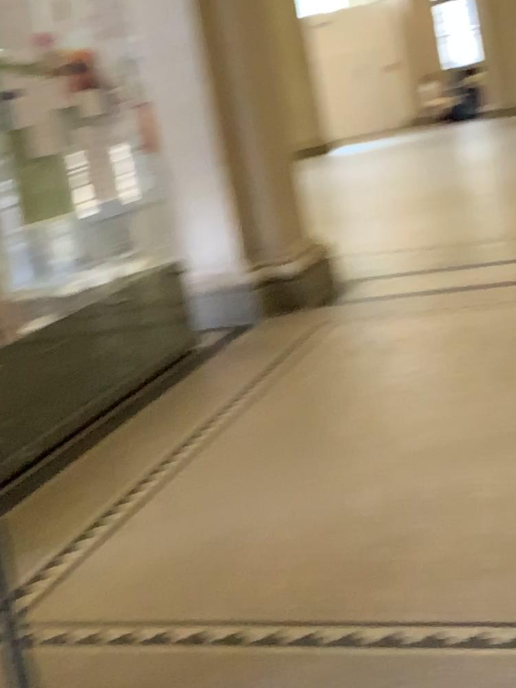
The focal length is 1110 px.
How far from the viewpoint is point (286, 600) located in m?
2.40

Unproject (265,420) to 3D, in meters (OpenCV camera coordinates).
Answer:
(0.03, 0.25, 3.76)

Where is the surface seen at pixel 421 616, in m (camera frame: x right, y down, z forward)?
(0.31, 0.52, 2.23)

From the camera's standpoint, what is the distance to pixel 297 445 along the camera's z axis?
3.43 meters

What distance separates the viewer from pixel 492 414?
3.37 meters

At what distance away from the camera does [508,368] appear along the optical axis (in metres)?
3.82

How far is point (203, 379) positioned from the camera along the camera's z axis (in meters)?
4.50

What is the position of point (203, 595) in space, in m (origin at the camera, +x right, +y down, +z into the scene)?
(-0.12, 0.55, 2.50)

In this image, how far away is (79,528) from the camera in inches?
120

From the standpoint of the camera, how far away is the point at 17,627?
7.36 ft

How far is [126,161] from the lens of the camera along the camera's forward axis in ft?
15.9

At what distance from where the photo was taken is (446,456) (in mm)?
3102
